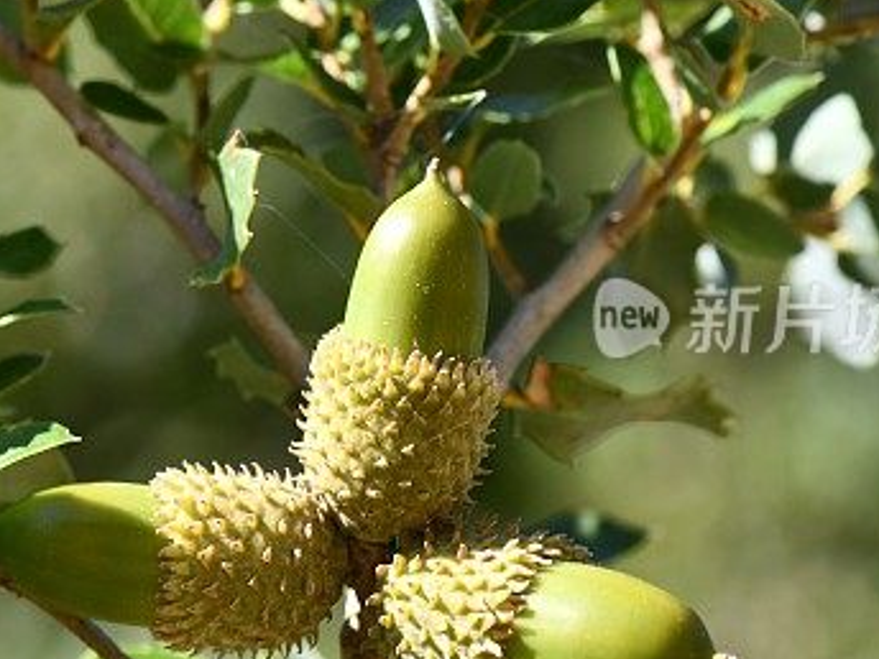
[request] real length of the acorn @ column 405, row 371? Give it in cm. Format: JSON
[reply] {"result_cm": 3.5}
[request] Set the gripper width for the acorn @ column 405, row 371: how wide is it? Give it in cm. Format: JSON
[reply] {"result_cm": 1.7}
